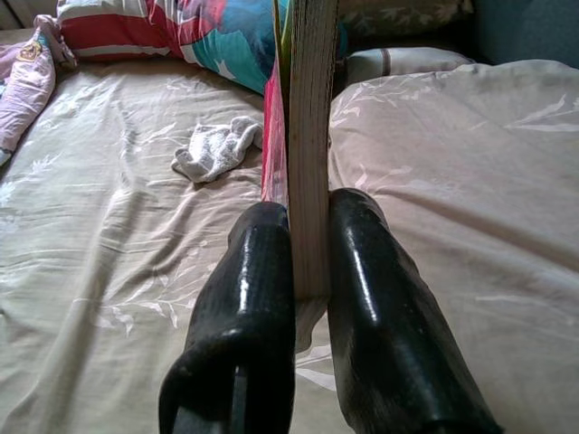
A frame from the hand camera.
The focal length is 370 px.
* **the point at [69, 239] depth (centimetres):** 57.0
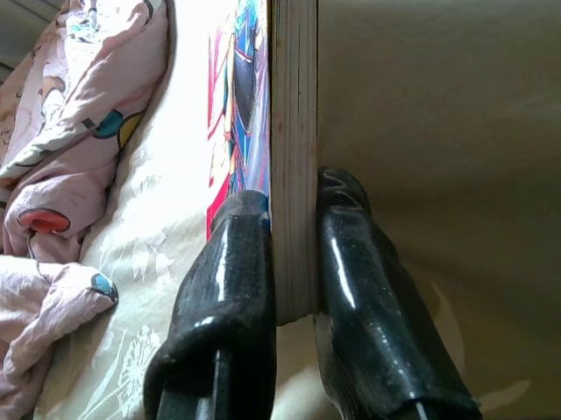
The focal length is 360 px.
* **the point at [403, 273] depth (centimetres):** 6.2
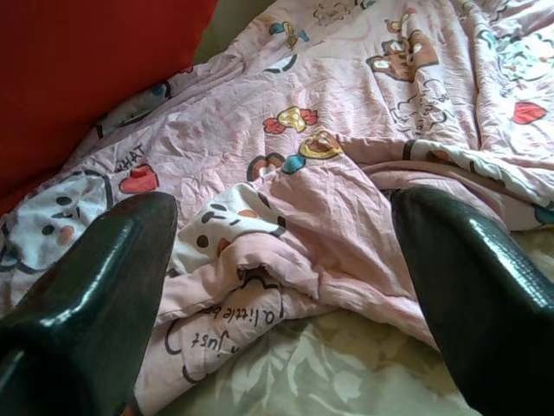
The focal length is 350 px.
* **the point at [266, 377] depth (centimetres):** 36.5
